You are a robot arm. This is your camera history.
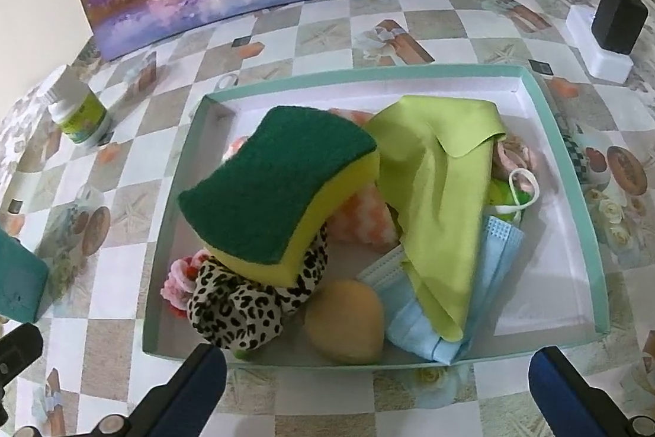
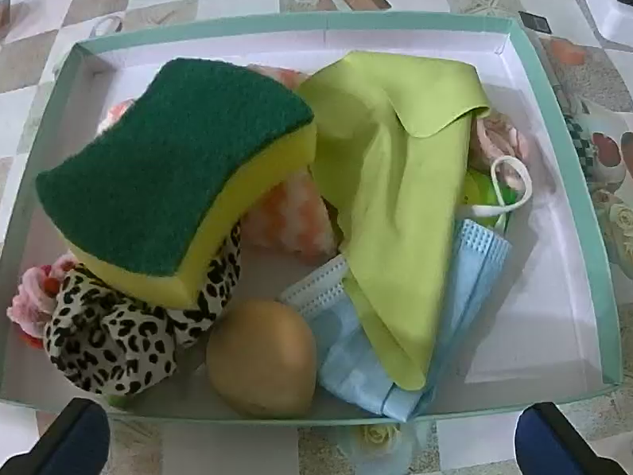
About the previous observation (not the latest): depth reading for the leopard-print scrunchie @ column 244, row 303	166 millimetres
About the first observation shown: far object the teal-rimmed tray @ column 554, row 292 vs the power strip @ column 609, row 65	The power strip
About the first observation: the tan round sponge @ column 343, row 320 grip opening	44 millimetres
